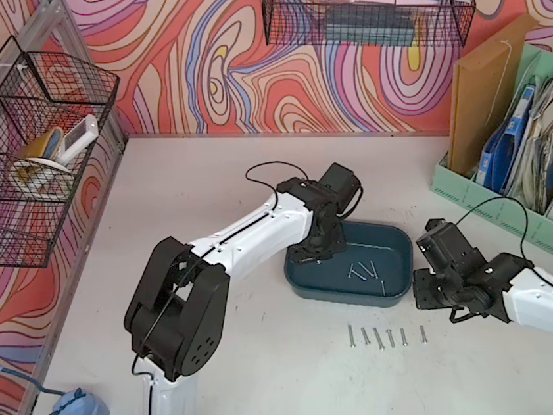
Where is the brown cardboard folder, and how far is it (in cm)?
(481, 80), 89.0 cm
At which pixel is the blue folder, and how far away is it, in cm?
(498, 160), 99.6 cm
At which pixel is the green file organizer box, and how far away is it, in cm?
(547, 146), 91.2 cm
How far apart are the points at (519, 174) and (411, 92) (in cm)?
32.4
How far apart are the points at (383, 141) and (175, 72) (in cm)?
53.7
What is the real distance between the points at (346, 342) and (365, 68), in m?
0.616
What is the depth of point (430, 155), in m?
1.198
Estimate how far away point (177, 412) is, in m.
0.587
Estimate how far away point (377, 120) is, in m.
1.241
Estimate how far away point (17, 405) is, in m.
0.868
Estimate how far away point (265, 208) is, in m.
0.624
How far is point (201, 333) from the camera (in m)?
0.500
